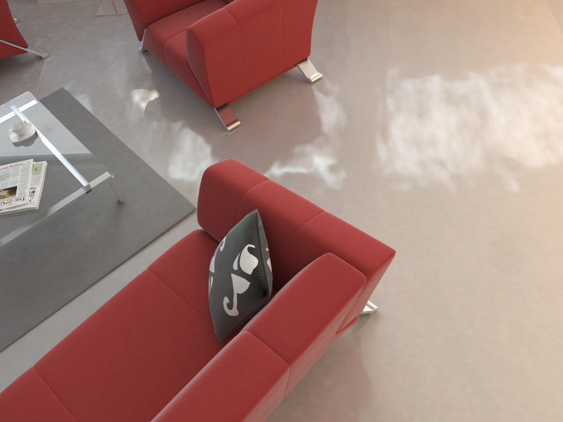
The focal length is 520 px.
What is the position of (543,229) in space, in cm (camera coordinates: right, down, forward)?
(138, 10, 272)

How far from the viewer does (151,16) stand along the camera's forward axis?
11.8 feet

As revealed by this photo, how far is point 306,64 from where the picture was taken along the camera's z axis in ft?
11.9

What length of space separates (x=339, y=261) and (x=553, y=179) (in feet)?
5.72

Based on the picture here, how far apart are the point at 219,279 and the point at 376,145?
1579 mm

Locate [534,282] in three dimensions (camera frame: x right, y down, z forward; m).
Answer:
(1.24, 0.35, 2.53)

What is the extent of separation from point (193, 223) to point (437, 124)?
1650mm

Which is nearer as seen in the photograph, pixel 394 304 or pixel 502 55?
pixel 394 304

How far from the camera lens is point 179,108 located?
3.61 m

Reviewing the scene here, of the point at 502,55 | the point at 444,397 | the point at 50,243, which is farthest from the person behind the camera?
the point at 502,55

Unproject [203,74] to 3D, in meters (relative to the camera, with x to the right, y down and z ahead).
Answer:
(-0.48, -0.83, 3.15)

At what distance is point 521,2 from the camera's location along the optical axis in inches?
158

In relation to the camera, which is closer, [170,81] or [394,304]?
[394,304]

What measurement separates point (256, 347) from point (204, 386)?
204mm

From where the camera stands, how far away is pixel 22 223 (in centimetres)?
269

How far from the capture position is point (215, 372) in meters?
1.64

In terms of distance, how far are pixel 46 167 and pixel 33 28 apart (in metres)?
2.16

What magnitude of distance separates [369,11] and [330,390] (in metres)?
3.06

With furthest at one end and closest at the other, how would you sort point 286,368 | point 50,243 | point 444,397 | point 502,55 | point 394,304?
point 502,55 → point 50,243 → point 394,304 → point 444,397 → point 286,368

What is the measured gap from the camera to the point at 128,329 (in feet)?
7.03

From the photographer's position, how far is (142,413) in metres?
1.95

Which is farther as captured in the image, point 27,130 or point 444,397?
point 27,130

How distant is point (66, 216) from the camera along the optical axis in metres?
3.07
